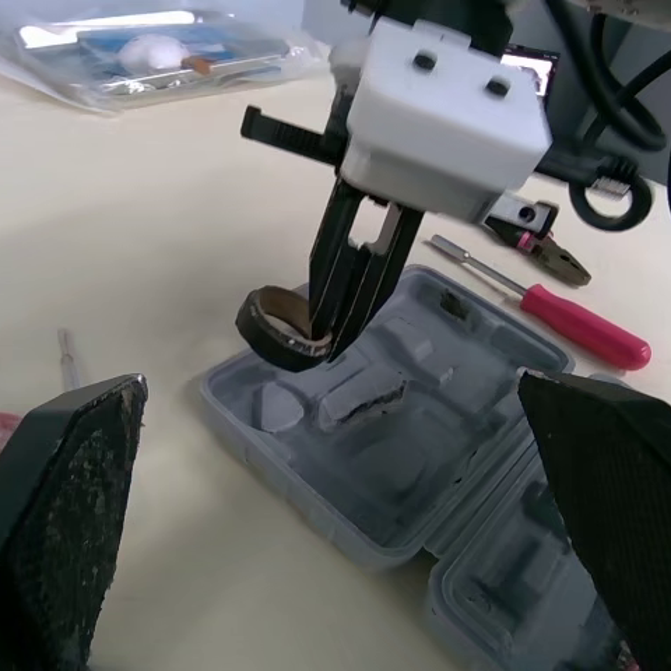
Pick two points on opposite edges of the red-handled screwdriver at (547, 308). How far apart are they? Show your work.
Actual size ≈ 16.9 cm
Opposite edges: (430, 243), (646, 363)
Size in pixels = √((646 − 430)² + (363 − 243)²) = 247 px
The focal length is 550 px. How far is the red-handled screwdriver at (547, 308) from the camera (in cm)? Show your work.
Depth = focal length × actual size / size in pixels = 550 × 16.9 / 247 = 37.6 cm
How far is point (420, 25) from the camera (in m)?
0.165
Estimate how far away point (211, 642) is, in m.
0.176
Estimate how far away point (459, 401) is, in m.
0.282
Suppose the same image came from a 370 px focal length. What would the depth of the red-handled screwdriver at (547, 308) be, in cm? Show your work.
Depth = focal length × actual size / size in pixels = 370 × 16.9 / 247 = 25.3 cm
